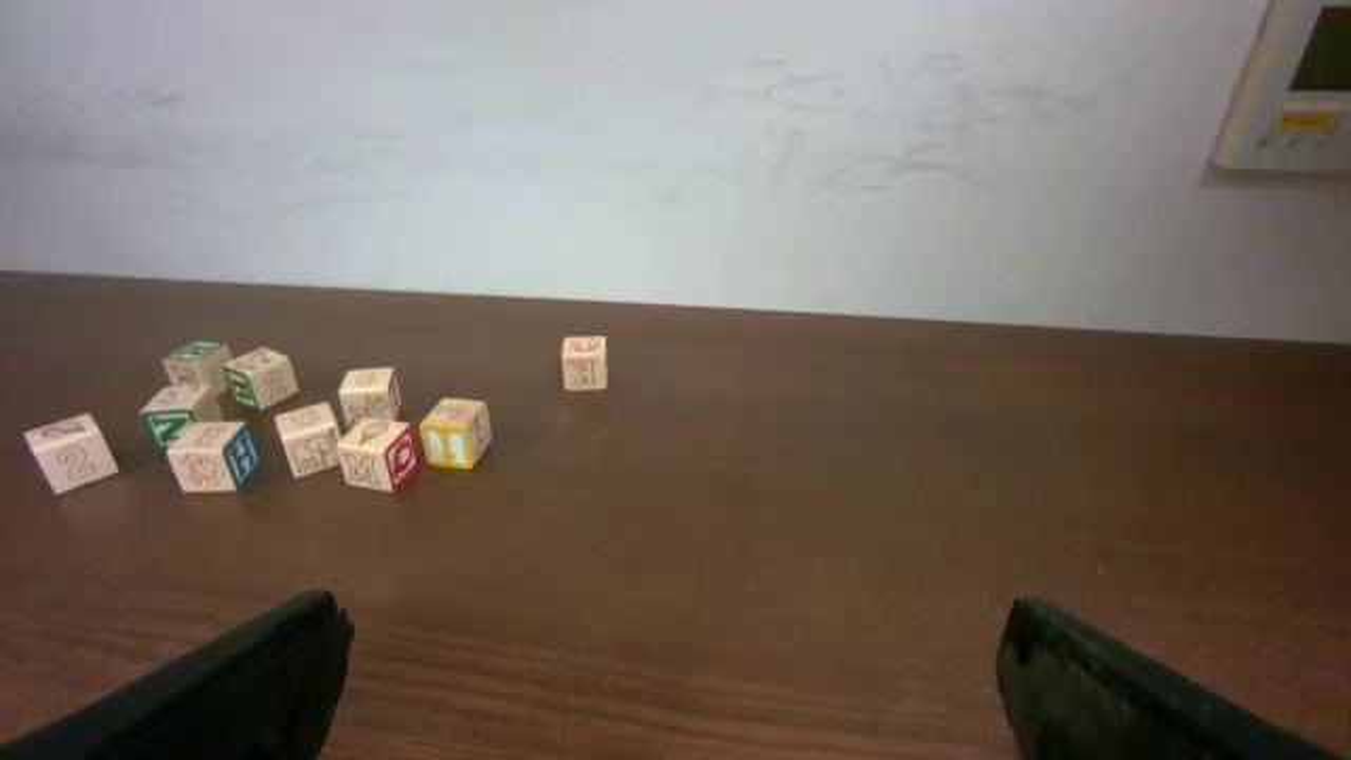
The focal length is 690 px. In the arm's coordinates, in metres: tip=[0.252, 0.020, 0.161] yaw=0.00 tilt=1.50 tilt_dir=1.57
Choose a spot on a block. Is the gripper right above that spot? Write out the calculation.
Block: pixel (68, 444)
Spot straight below the gripper: below the picture
Gap right in the picture ≈ -0.344 m
Gap up in the picture ≈ 0.251 m
Picture right, in the arm's axes = (cos(yaw), sin(yaw)) = (cos(0.00), sin(0.00)) = (1.000, 0.000)
Picture up, in the arm's axes = (-sin(yaw), cos(yaw)) = (0.000, 1.000)
Move = gap right × picture right + gap up × picture up = -0.344 × (1.000, 0.000) + 0.251 × (0.000, 1.000) = (-0.344, 0.251) m
New position = tip + move = (0.252, 0.020) + (-0.344, 0.251) = (-0.092, 0.271) m
Length of the move = √((-0.344)² + 0.251²) = 0.426 m
Lined up (within 0.02 m)? 0.426 ≥ 0.02, so no
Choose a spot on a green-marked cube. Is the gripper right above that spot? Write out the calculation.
Green-marked cube: pixel (184, 404)
Spot straight below the gripper: below the picture
Gap right in the picture ≈ -0.305 m
Gap up in the picture ≈ 0.294 m
Picture right, in the arm's axes = (cos(yaw), sin(yaw)) = (cos(0.00), sin(0.00)) = (1.000, 0.000)
Picture up, in the arm's axes = (-sin(yaw), cos(yaw)) = (0.000, 1.000)
Move = gap right × picture right + gap up × picture up = -0.305 × (1.000, 0.000) + 0.294 × (0.000, 1.000) = (-0.305, 0.294) m
New position = tip + move = (0.252, 0.020) + (-0.305, 0.294) = (-0.053, 0.314) m
Length of the move = √((-0.305)² + 0.294²) = 0.424 m
Lined up (within 0.02 m)? 0.424 ≥ 0.02, so no
